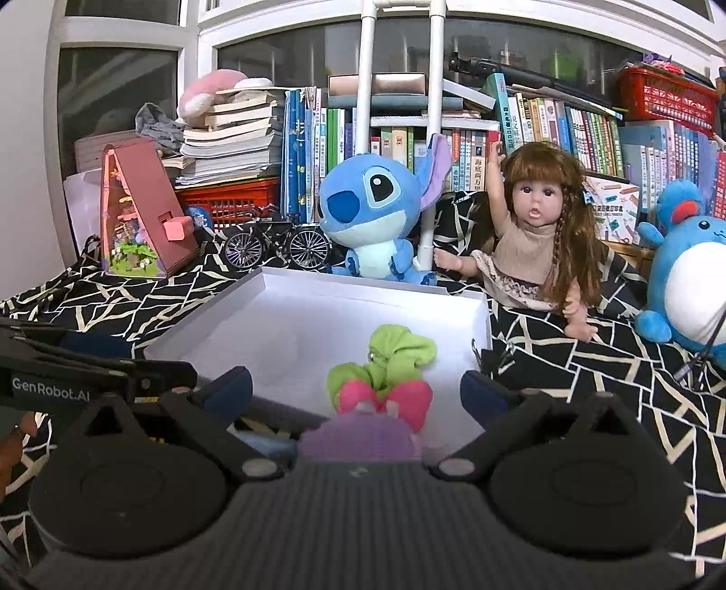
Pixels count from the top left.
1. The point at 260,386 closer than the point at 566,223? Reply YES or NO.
YES
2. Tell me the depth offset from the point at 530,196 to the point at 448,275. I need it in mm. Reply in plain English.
It's 157mm farther away.
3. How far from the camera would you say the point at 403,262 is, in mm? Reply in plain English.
It's 431mm away.
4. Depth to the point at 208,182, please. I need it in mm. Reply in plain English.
About 544mm from the camera.
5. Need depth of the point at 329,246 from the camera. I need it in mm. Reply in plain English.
Approximately 549mm.
